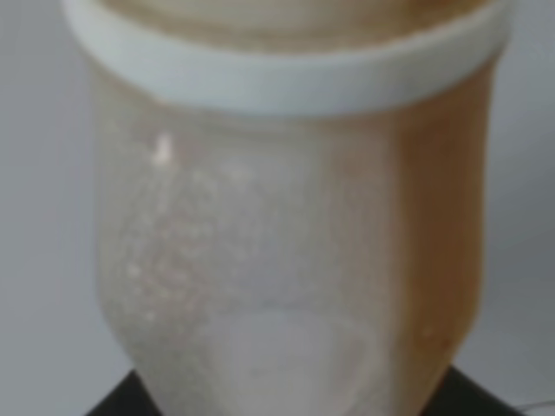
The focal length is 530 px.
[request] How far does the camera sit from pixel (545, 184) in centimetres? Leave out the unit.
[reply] 19.8
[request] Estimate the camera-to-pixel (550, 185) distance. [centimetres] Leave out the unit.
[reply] 19.8
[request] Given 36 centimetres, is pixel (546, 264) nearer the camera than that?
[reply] Yes
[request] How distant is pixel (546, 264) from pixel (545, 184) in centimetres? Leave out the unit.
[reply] 3.1
